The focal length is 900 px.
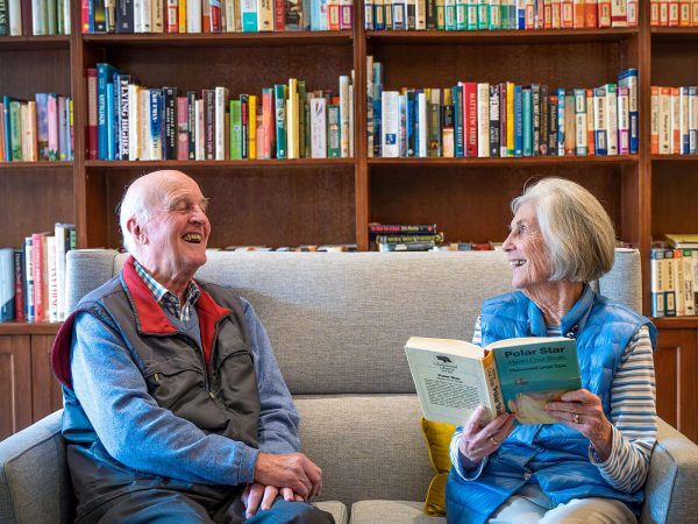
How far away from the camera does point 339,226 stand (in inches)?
148

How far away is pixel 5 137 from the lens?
11.4ft

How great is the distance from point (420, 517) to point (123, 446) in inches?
26.9

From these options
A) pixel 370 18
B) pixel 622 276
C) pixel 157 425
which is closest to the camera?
pixel 157 425

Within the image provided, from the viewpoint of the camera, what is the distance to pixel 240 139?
11.2 feet

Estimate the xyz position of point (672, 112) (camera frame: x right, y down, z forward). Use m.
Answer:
(1.21, -0.56, 3.38)

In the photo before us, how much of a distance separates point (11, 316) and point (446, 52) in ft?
6.59

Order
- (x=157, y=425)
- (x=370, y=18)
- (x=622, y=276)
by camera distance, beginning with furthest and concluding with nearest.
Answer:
(x=370, y=18) > (x=622, y=276) > (x=157, y=425)

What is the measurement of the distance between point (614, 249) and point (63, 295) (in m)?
2.16

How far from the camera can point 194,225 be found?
7.39ft

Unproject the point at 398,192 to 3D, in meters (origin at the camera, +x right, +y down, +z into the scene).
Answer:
(0.20, -0.29, 3.73)

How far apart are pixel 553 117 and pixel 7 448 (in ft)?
7.70

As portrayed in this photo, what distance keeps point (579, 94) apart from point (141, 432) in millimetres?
2232

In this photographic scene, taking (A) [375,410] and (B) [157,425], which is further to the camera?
(A) [375,410]

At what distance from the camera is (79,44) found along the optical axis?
338cm

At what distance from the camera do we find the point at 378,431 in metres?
2.27

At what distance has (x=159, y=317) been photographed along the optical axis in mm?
2072

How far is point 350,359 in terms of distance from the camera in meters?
2.37

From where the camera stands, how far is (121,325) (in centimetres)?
201

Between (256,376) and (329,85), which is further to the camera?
(329,85)

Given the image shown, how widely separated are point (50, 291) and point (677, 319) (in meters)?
2.34

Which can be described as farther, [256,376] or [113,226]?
[113,226]

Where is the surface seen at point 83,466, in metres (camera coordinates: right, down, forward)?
(-0.58, 0.45, 1.97)
